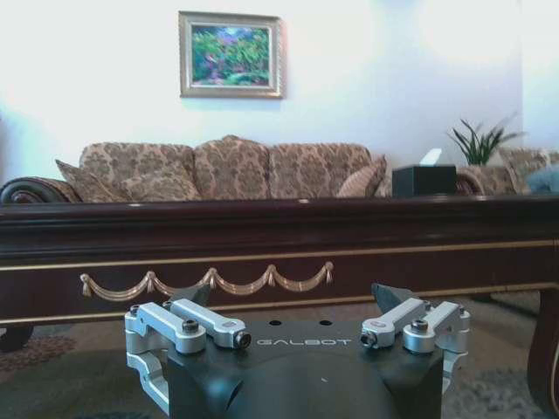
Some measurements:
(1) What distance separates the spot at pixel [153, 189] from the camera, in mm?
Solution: About 2079 mm.
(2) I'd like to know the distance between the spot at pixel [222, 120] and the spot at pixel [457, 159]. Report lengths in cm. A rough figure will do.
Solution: About 199 cm.
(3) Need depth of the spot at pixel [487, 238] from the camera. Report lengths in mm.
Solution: About 698 mm.
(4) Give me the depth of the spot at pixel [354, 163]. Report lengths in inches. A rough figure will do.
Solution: About 98 in.
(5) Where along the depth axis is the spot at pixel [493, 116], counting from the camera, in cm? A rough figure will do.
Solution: About 300 cm.
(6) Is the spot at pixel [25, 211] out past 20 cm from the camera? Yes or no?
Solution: Yes.
